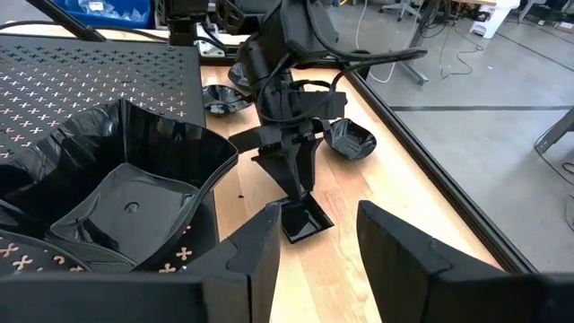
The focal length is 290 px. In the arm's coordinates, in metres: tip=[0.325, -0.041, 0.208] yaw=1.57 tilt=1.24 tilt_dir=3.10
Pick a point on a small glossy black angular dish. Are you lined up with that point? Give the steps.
Small glossy black angular dish: at (352, 140)
Going straight down, the gripper lands at: (295, 287)
Gap right in the image ≈ 0.119 m
Gap up in the image ≈ 0.325 m
Image right, in the arm's axes = (cos(yaw), sin(yaw)) = (cos(1.57), sin(1.57)) = (0.001, 1.000)
Image up, in the arm's axes = (-sin(yaw), cos(yaw)) = (-1.000, 0.001)
Move = gap right · image right + gap up · image up = 0.119 · (0.001, 1.000) + 0.325 · (-1.000, 0.001) = (-0.325, 0.119) m
Goal = tip + move = (0.325, -0.041) + (-0.325, 0.119) = (0.000, 0.078) m
Distance to move = √((-0.325)² + 0.119²) = 0.346 m
Lined up (within 0.02 m)? 0.346 ≥ 0.02, so no
